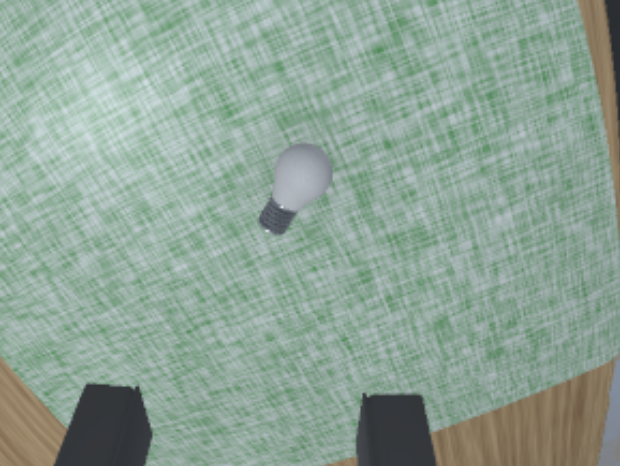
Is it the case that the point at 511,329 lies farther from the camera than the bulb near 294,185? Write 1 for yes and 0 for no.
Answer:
1
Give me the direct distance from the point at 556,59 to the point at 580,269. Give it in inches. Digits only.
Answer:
4.7
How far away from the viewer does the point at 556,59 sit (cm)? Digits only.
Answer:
21.3
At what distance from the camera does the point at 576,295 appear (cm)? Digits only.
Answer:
27.7
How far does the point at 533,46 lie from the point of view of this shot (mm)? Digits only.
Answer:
210
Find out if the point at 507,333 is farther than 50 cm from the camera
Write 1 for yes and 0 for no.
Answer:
0
